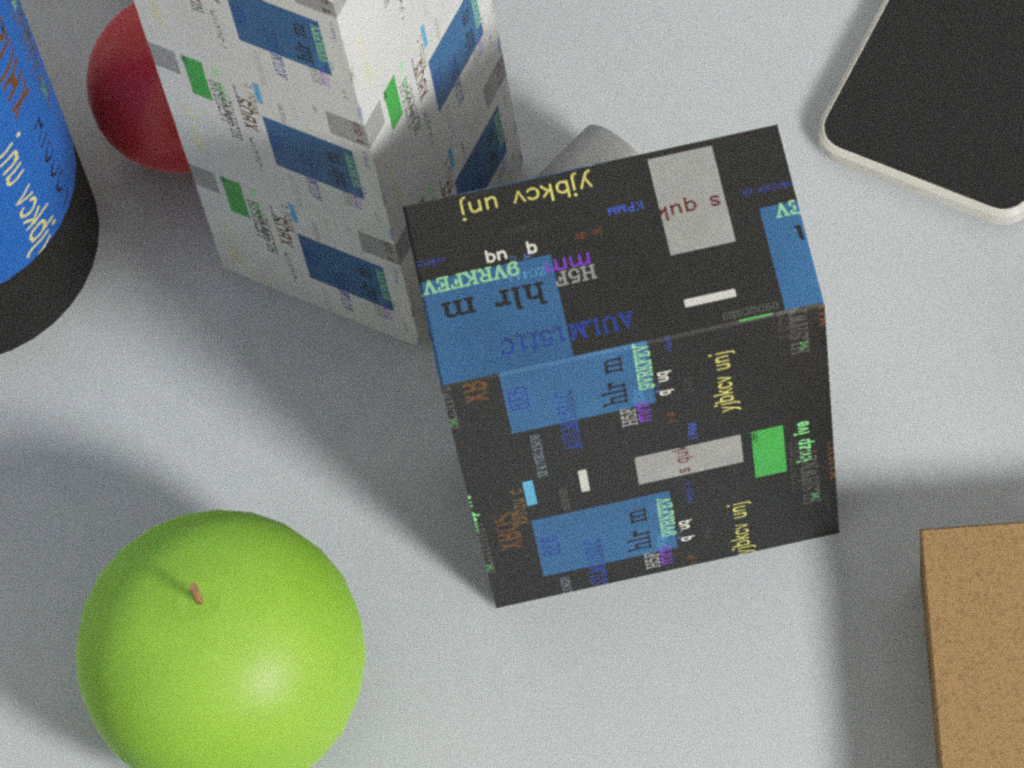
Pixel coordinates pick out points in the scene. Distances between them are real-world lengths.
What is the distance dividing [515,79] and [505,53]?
1.0cm

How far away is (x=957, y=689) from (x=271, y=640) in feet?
0.642

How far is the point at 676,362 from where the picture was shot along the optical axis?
1137 millimetres

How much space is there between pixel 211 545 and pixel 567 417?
115 millimetres

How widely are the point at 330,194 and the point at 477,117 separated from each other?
0.203 ft

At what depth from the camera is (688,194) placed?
1143mm

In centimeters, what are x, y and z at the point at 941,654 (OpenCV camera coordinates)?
(12.3, 7.7, 119.9)

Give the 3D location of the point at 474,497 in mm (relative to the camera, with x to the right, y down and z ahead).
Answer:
(-11, 32, 1187)

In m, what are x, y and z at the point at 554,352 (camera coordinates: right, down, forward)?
(0.011, -0.008, 1.125)

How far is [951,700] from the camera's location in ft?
3.912

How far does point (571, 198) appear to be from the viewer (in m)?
1.146

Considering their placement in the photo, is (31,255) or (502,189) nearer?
(502,189)

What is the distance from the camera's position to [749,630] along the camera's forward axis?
1247mm

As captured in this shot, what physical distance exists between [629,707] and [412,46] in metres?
0.208

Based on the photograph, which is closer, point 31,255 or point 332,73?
point 332,73

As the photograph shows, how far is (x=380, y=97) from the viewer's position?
117.9 centimetres

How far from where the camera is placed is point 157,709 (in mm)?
1182

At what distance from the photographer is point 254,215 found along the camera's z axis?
126.9cm

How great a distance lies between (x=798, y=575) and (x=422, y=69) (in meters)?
0.192

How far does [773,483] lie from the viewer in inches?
47.93
